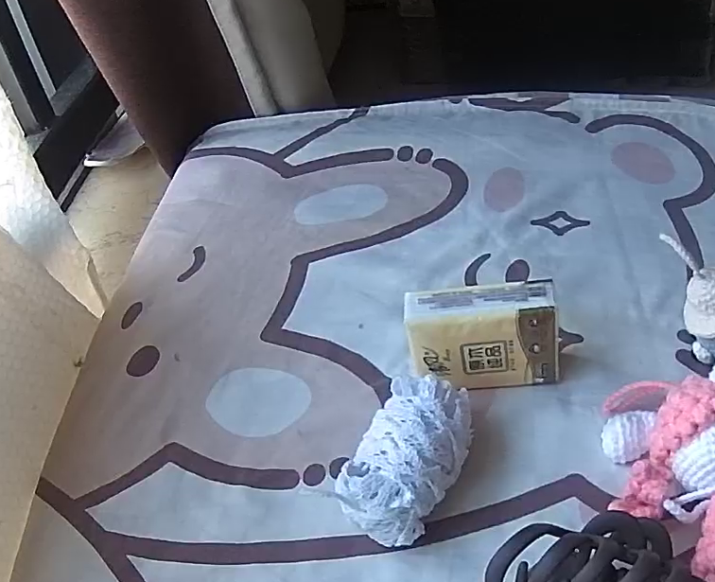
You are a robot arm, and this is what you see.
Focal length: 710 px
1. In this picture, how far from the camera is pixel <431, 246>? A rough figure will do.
Close to 45 centimeters.
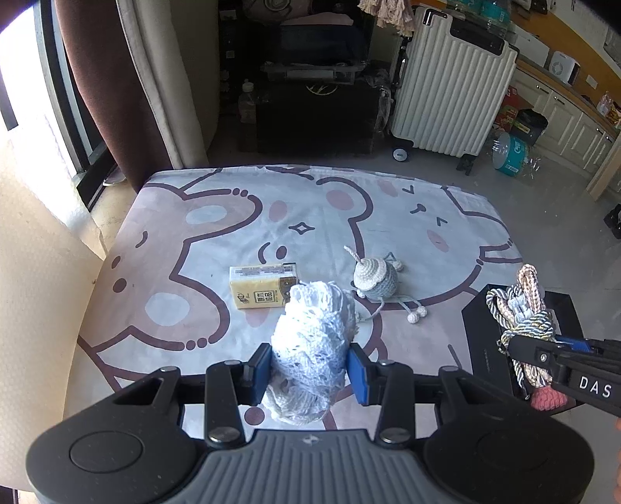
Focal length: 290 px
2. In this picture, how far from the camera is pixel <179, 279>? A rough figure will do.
Close to 36 centimeters.
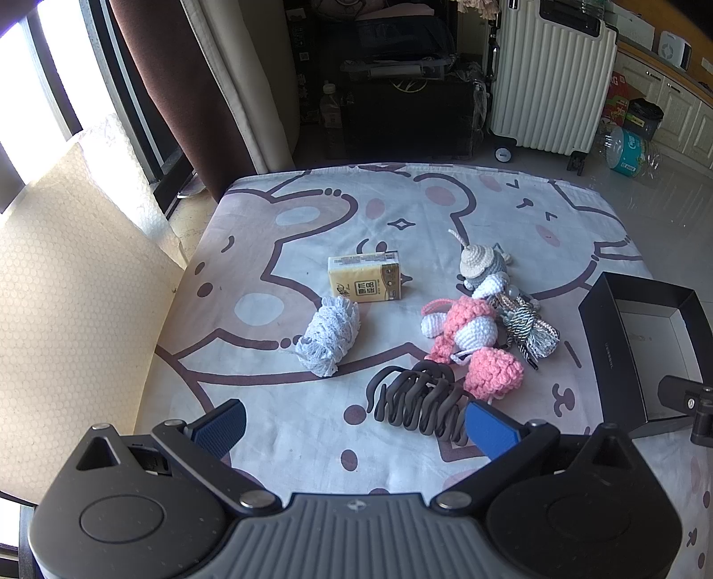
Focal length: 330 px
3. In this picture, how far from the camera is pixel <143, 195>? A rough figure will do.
Close to 38 centimeters.
